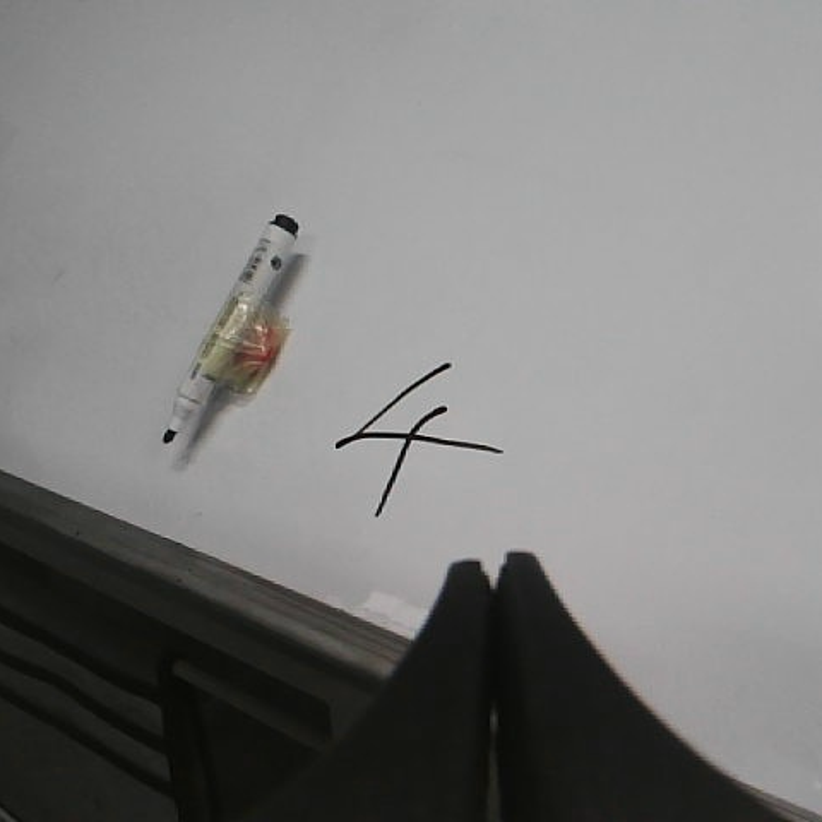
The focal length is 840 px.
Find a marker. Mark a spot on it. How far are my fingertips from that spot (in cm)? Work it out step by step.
Where the fingertips would meet: pixel (501, 621), depth ~ 11.7 cm
Marker: pixel (278, 238), depth ~ 43.4 cm
Forward = object depth - fingertip depth = 43.4 - 11.7 = 31.7 cm
Right of the fingertips ~ -11.3 cm
Down from the fingertips ~ -11.1 cm
Total distance = sqrt(forward**2 + right**2 + down**2) = sqrt(31.7**2 + (-11.3)**2 + (-11.1)**2) = 35.4 cm
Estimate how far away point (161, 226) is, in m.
0.524
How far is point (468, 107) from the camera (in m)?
0.442
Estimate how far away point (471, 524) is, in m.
0.350
